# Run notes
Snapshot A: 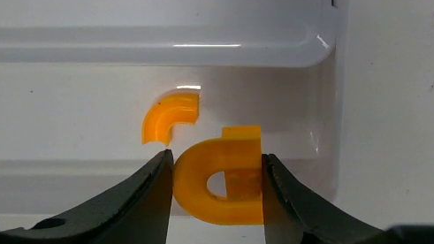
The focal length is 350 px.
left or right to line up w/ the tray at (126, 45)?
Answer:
Left.
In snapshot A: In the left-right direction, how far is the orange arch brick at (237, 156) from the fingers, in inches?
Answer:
Right by 0.3 inches.
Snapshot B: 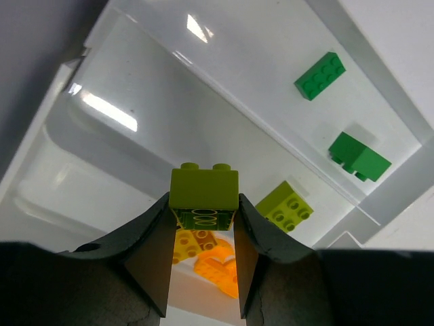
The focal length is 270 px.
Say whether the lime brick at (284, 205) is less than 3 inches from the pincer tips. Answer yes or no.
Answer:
No.
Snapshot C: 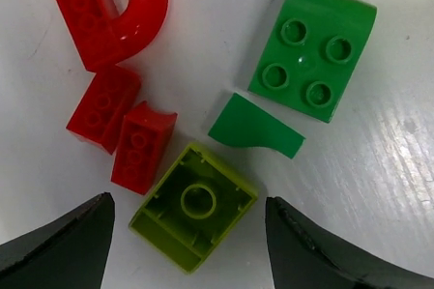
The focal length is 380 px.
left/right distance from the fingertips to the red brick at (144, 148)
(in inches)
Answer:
Left by 0.7 inches.
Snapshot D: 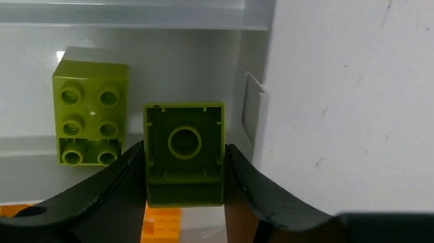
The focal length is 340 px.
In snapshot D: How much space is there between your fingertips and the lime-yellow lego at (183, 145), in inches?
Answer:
0.4 inches.
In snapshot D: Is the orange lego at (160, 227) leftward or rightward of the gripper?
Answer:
Left.
